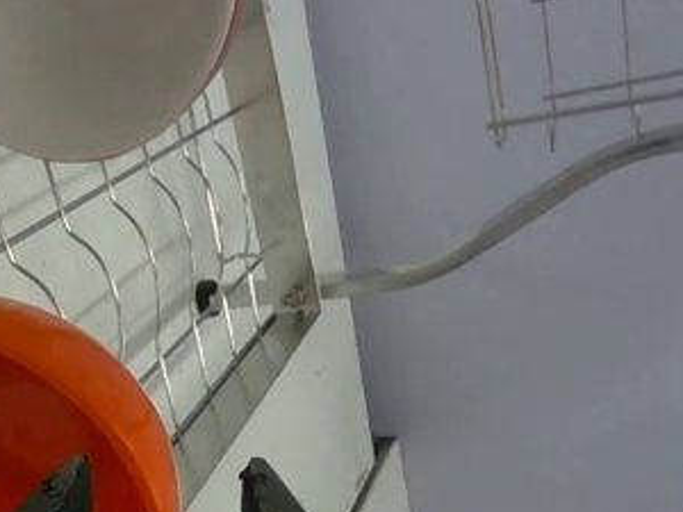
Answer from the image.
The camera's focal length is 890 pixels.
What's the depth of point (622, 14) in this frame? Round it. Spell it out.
thirty-one inches
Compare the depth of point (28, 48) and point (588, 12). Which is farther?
point (588, 12)
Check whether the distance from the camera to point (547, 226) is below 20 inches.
no
